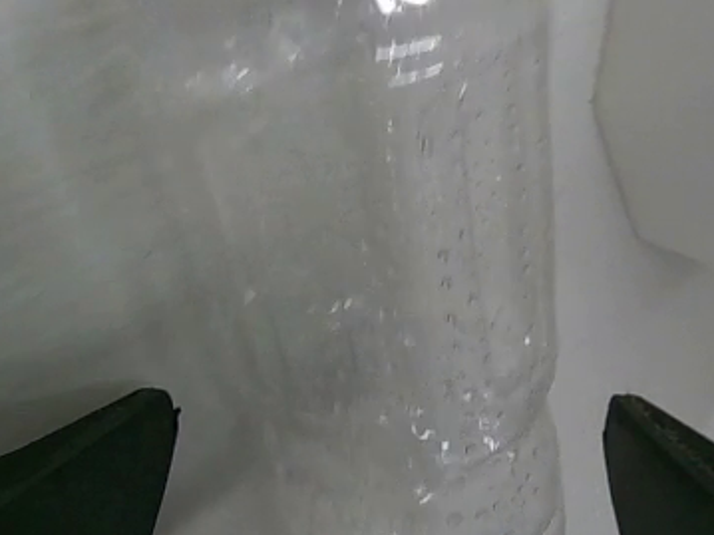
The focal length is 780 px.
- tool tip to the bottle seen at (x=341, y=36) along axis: 6.0 cm.
